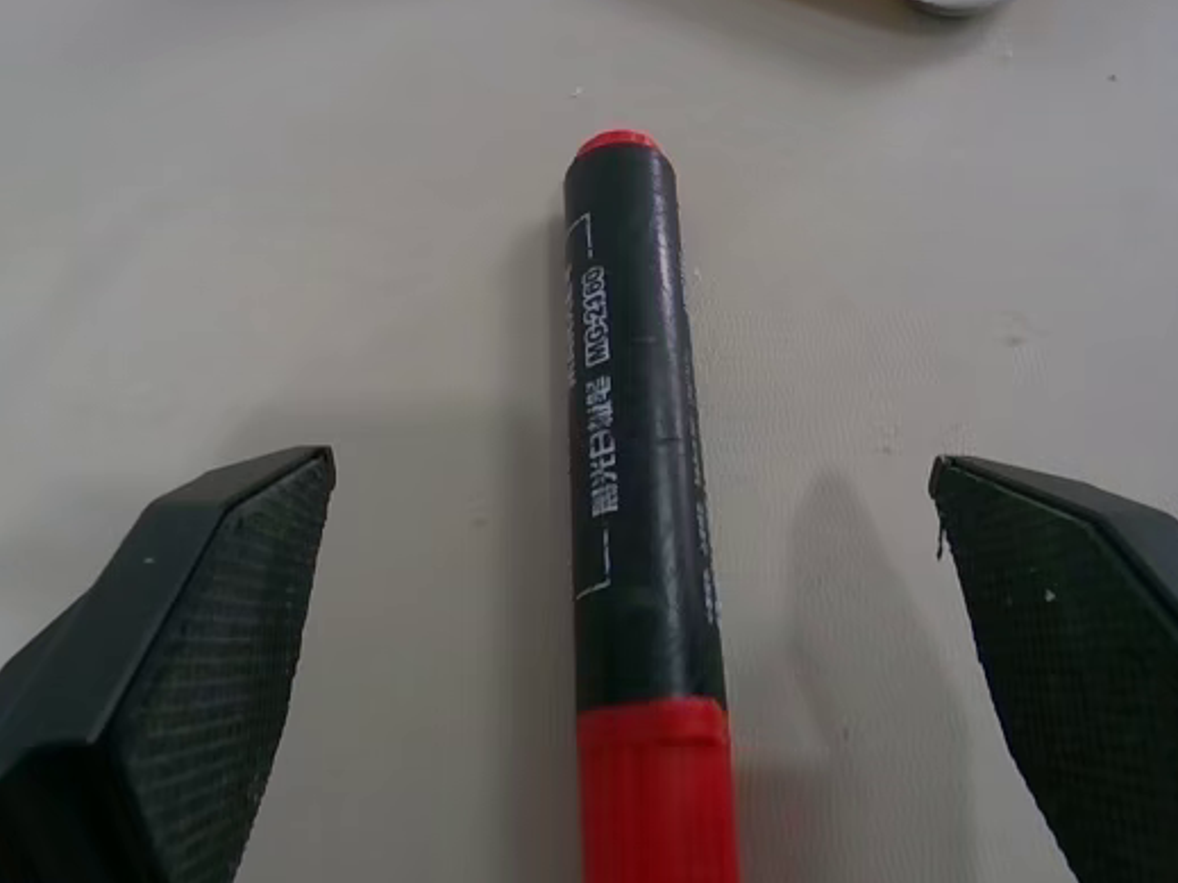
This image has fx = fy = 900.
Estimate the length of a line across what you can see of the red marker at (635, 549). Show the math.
True size ≈ 1.7 cm
Endpoints: (573, 553), (709, 546)
Size in pixels = √((709 − 573)² + (553 − 546)²) = 136 px
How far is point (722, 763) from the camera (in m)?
0.099
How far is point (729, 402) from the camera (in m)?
0.134
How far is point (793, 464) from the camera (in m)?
0.127
